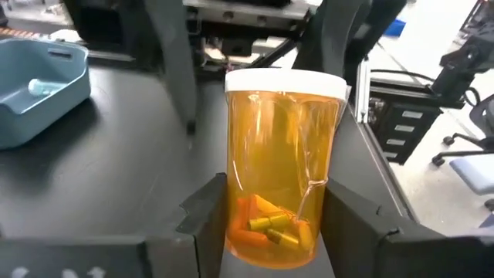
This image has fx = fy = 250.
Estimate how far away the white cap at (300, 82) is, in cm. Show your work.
Actual size ≈ 4.2 cm
Edge pixels: (225, 77), (346, 86)
Size in the image = √((346 − 225)² + (86 − 77)²) = 121 px
Distance from the camera = focal length × actual size / size in the image = 250 × 4.2 / 121 = 8.7 cm
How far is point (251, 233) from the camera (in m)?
0.087
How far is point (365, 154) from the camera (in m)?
0.415
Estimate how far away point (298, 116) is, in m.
0.081
